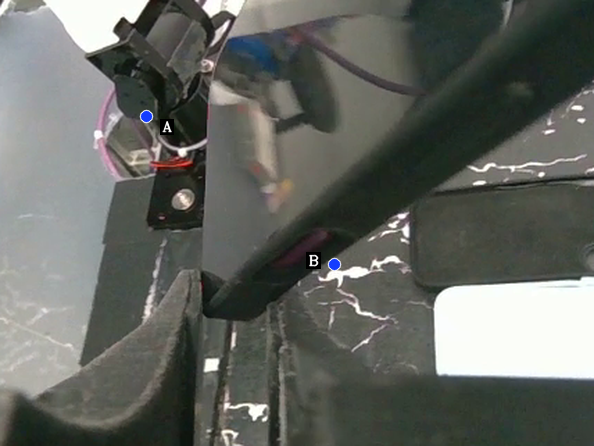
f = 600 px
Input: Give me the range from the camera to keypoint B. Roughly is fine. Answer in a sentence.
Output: I'd say 440 millimeters.
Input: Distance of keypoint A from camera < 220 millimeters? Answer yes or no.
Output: No.
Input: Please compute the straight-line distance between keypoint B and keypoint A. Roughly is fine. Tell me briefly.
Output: Estimated: 185 millimeters.
